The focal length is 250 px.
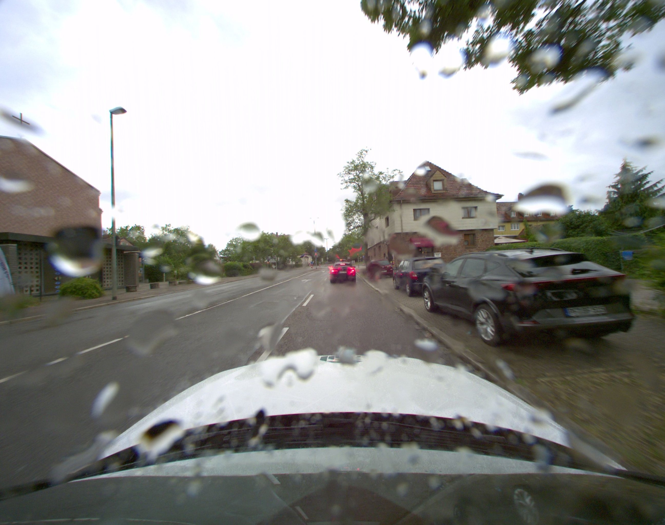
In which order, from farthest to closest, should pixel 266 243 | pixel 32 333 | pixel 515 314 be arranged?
1. pixel 266 243
2. pixel 32 333
3. pixel 515 314

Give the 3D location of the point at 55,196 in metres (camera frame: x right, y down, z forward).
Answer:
(-24.46, -5.56, 21.61)

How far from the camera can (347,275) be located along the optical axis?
17440mm

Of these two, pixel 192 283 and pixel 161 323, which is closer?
pixel 161 323

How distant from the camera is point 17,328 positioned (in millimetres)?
7167

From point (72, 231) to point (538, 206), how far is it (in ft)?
234

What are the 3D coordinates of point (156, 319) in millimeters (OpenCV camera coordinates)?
(-5059, 1614, 6972)

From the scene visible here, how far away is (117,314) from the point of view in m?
8.28

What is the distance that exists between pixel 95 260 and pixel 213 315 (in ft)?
72.8

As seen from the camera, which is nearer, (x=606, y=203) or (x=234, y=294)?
(x=234, y=294)

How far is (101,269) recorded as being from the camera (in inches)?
852

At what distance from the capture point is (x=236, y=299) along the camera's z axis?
10.7m

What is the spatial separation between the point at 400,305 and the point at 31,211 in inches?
1159

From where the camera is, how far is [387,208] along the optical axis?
2193 cm

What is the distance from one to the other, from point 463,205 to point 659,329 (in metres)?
21.4

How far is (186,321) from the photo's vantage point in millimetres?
6448

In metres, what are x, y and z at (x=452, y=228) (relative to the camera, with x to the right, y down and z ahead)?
(10.81, -3.06, 23.36)

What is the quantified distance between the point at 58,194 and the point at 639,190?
5156 cm

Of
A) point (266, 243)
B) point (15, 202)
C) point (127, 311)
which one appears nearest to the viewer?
point (127, 311)

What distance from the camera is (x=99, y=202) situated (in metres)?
25.7

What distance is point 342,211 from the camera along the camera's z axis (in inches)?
986

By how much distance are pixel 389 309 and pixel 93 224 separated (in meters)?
31.7

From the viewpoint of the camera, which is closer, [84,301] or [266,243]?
[84,301]
